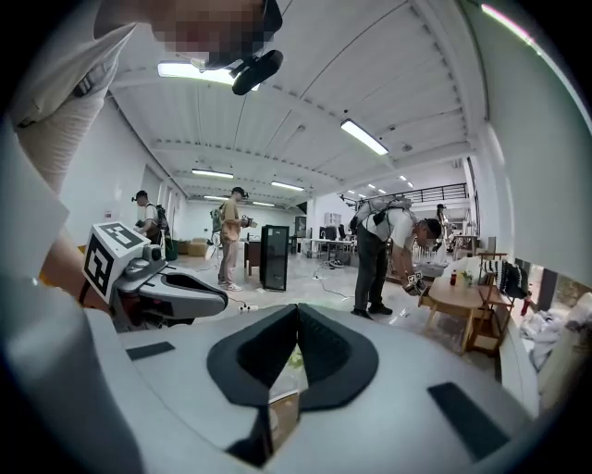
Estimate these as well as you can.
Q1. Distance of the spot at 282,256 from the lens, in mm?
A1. ~2264 millimetres

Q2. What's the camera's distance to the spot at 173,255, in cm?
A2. ~365.1 centimetres

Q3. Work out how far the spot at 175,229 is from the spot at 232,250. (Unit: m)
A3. ~4.887 metres

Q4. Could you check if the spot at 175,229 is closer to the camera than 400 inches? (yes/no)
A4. Yes

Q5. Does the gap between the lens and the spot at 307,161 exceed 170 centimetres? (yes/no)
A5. Yes

